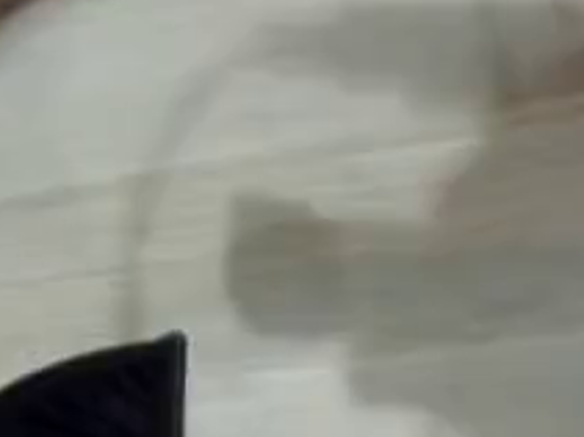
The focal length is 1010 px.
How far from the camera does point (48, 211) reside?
439 mm

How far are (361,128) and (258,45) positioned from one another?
0.178 feet

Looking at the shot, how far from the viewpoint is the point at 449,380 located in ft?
1.383

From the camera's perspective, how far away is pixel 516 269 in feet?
1.359

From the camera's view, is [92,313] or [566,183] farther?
[92,313]

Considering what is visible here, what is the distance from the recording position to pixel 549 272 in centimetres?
41.2

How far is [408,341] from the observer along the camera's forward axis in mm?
423

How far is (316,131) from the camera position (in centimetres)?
42.1

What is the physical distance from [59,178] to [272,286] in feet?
0.345

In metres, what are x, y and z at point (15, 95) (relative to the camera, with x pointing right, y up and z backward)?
(-0.122, 0.054, -0.437)

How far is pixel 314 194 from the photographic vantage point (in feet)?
1.387

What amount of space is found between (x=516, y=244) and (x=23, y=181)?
0.693 ft

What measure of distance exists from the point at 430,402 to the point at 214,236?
11.4cm

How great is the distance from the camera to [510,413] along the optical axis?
0.419 metres

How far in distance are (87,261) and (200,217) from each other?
0.055 metres

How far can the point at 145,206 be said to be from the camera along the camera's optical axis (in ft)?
1.421

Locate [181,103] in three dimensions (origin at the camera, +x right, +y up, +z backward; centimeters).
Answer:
(-4.7, 4.8, -42.7)

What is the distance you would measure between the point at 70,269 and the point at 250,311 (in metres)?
0.083

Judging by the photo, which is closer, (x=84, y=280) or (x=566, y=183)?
(x=566, y=183)

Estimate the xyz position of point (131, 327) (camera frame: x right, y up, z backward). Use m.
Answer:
(-0.071, -0.048, -0.438)
